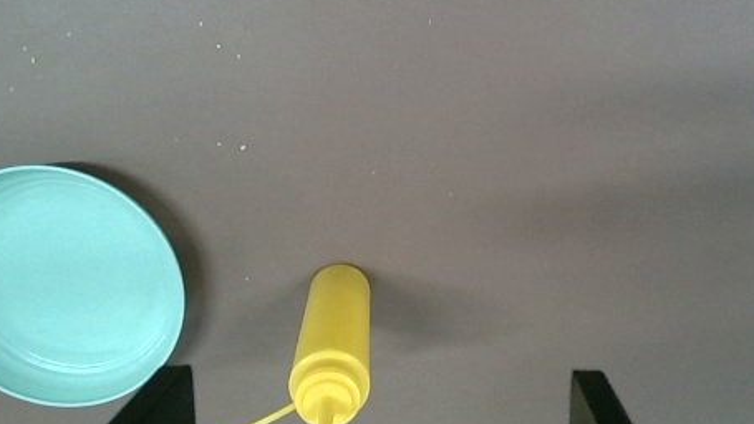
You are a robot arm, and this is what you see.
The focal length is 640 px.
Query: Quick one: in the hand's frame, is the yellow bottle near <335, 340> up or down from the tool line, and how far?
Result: down by 0.079m
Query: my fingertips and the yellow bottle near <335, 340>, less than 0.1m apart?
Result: nope
